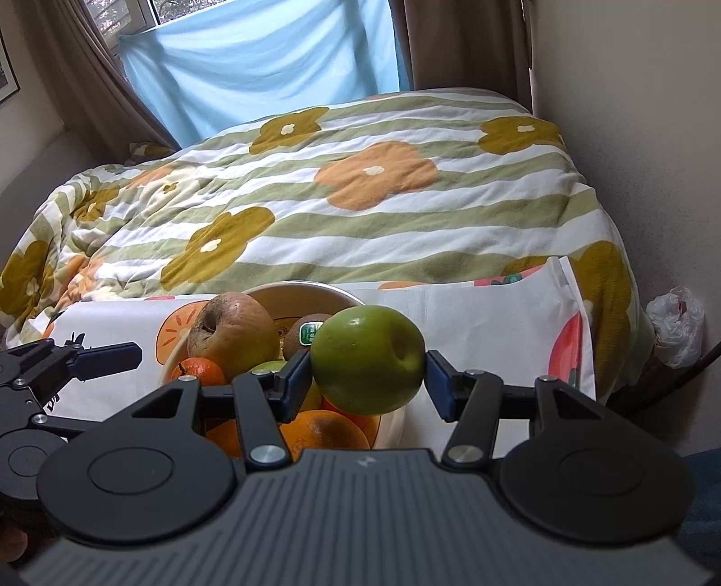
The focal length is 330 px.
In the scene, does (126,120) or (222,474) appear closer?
(222,474)

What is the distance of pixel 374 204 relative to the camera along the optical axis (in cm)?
68.8

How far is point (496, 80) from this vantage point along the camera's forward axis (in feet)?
3.60

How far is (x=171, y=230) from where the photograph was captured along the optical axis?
0.83m

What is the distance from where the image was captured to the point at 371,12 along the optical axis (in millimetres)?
1074

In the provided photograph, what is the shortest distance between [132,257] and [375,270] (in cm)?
73.1

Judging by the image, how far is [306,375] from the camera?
12.5 centimetres

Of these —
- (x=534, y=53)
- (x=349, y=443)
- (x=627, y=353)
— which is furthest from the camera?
(x=534, y=53)

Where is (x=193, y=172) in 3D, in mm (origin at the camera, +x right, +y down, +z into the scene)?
(-593, -362, 1020)

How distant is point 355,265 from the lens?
58.4 cm

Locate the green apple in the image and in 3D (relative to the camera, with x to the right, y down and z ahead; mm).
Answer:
(367, 359), at (1, 30, 121)

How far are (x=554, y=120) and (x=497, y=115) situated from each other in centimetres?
28.7

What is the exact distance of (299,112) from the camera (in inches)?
42.88

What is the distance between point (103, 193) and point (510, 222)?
1.48 meters

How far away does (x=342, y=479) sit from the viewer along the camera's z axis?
0.05 metres

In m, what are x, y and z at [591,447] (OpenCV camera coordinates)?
(0.046, 0.035, 0.050)

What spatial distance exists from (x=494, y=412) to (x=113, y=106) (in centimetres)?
195.0

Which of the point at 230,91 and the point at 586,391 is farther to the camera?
the point at 230,91
